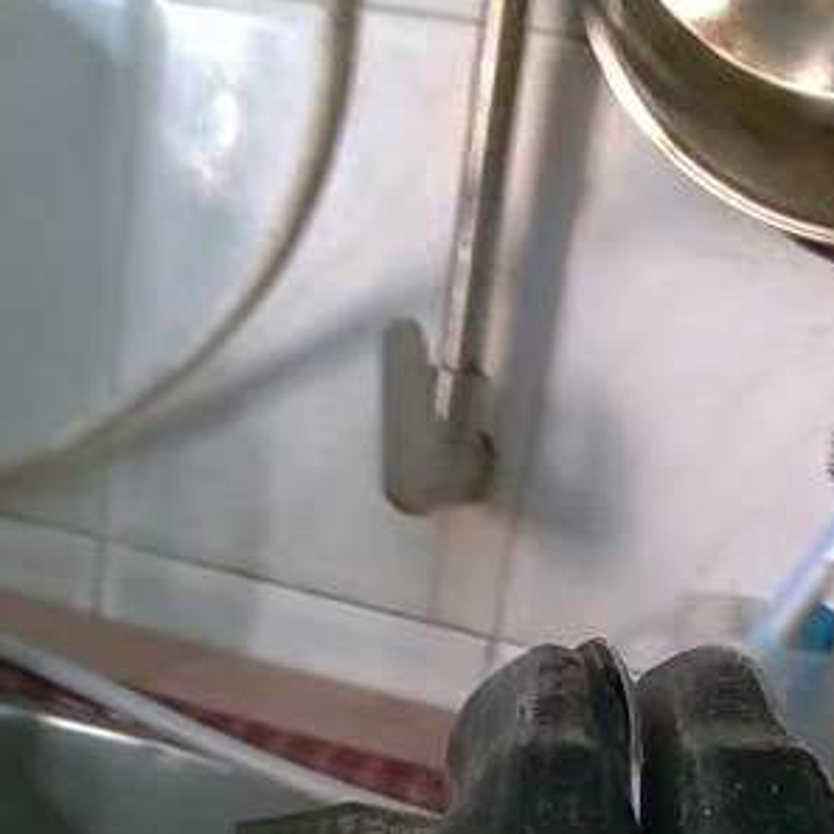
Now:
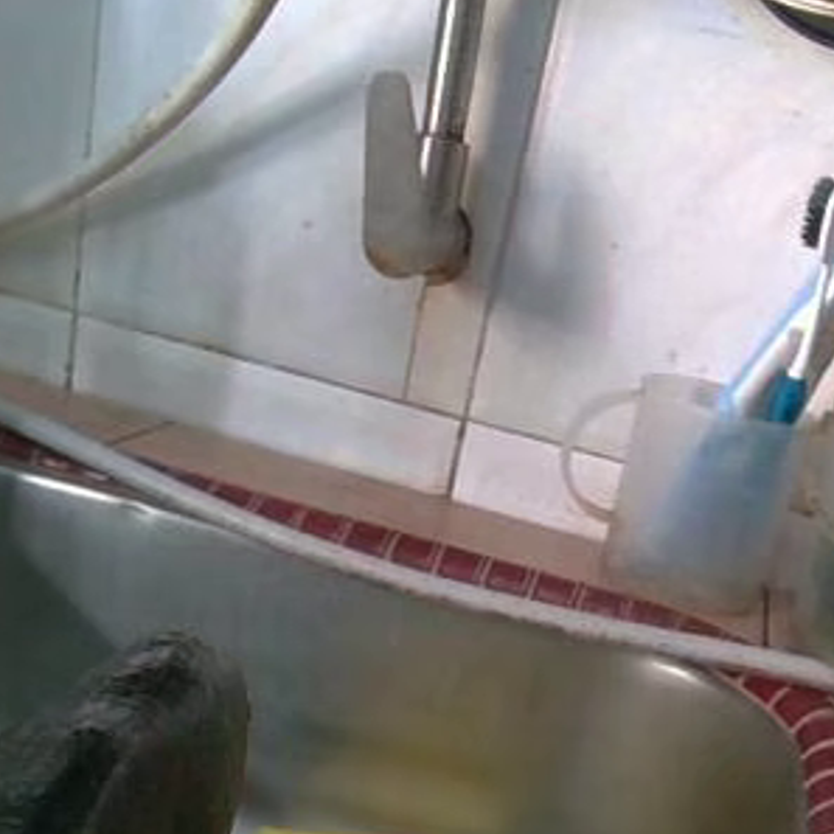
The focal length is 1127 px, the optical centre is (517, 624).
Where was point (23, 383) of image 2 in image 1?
[52, 613]
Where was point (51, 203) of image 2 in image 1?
[78, 440]
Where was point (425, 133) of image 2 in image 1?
[440, 368]
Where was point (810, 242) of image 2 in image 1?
out of view
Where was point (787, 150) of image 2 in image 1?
[812, 366]
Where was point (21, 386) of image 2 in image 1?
[49, 615]
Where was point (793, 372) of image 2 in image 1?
[831, 604]
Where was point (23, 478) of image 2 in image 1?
[47, 721]
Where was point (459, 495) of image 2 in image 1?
hidden
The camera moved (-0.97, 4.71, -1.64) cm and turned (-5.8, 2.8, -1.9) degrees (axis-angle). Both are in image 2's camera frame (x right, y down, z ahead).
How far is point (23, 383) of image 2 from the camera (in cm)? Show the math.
Same point in image 1: (52, 613)
Lens distortion: small
Corrected for the turn = (52, 613) rotated by (5.8, -2.8, 1.9) degrees = (-15, 480)
Shift in y = 480 - 383 = 97 px
Pixels from centre = 480 - 624 = -144 px
Depth = (focal length * move down - pixels from centre * move ahead) / shift = (1127 * 4.71 - (-144) * (-1.64)) / 97 = (5308.17 - 236.16) / 97 = 5072.01 / 97 = 52.3 cm
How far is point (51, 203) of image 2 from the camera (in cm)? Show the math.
Same point in image 1: (78, 440)
Lens distortion: small
Corrected for the turn = (78, 440) rotated by (5.8, -2.8, 1.9) degrees = (11, 299)
Shift in y = 299 - 203 = 96 px
Pixels from centre = 299 - 624 = -325 px
Depth = (focal length * move down - pixels from centre * move ahead) / shift = (1127 * 4.71 - (-325) * (-1.64)) / 96 = (5308.17 - 533) / 96 = 4775.17 / 96 = 49.7 cm
